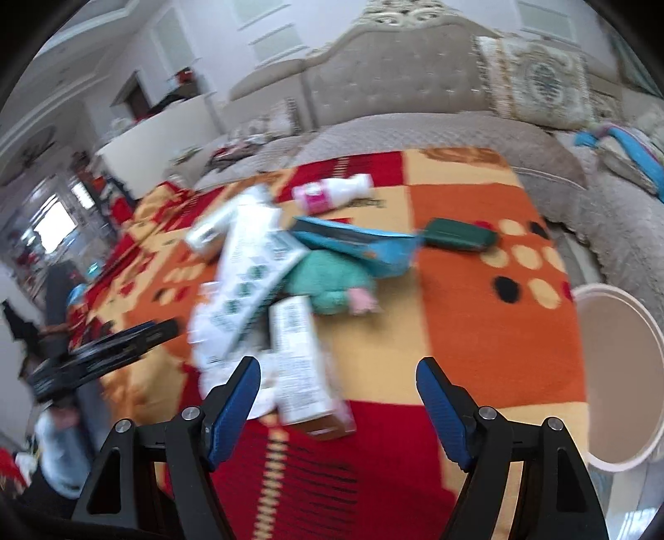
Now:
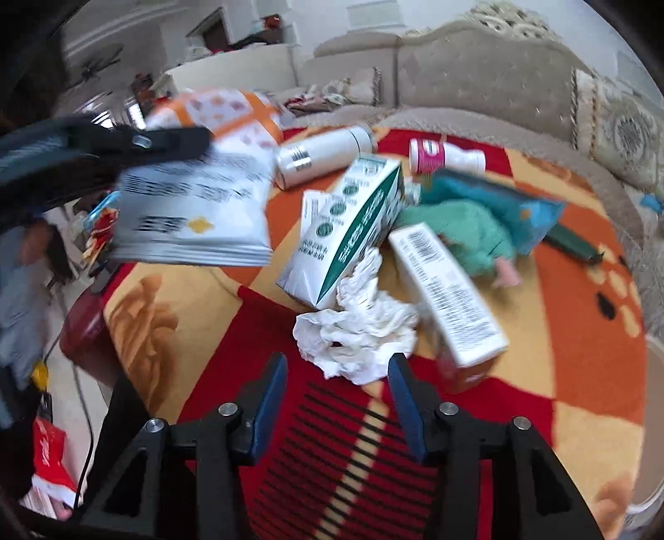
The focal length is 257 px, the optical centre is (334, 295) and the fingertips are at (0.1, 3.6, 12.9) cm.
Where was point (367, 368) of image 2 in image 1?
[258, 405]
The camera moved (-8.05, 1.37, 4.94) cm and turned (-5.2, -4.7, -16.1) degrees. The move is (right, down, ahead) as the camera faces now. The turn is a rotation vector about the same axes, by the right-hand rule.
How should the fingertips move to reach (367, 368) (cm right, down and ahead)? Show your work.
In image 1: (258, 405)
Lens distortion: too large to triangulate
Depth by eye ≈ 14.3 cm
Right of the camera ≈ 1.9 cm
Down from the camera ≈ 4.2 cm
From the fingertips = (right, down, depth) − fingertips = (1.9, 4.2, 14.3) − (0.1, 3.6, 12.9) = (1.8, 0.6, 1.4) cm
Would closing now pinch that exact spot? maybe
